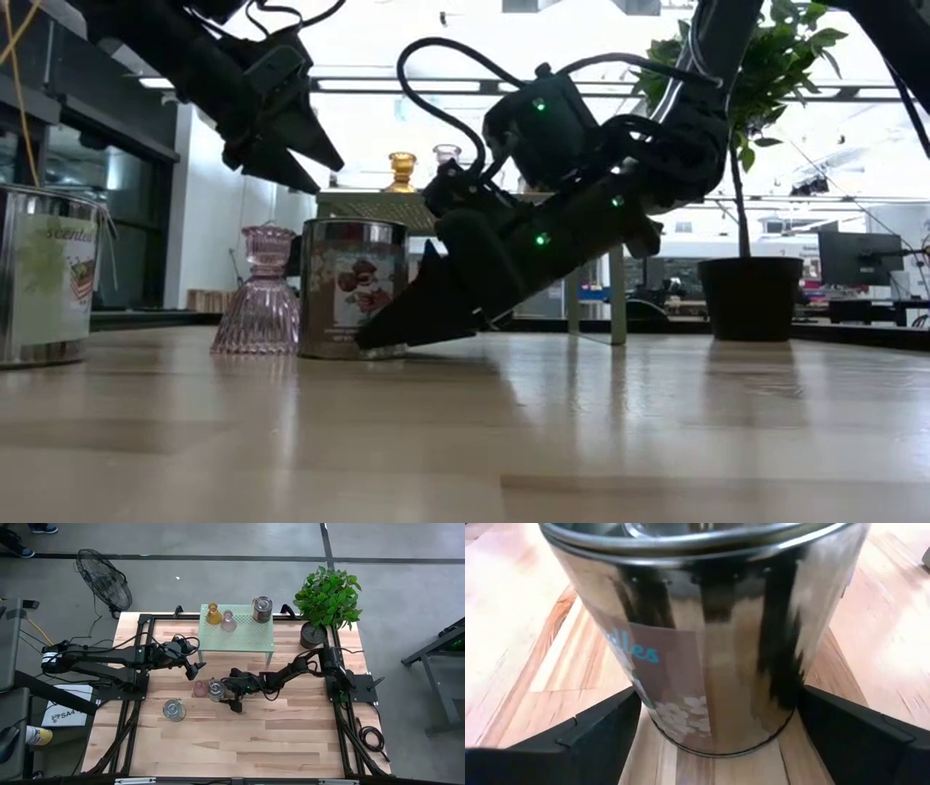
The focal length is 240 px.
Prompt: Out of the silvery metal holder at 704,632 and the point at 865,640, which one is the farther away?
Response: point at 865,640

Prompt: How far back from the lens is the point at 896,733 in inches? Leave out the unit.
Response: 2.5

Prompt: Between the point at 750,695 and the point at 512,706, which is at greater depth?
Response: point at 512,706

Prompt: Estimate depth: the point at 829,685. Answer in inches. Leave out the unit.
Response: 4.4

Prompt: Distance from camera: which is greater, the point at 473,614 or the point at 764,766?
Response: point at 473,614

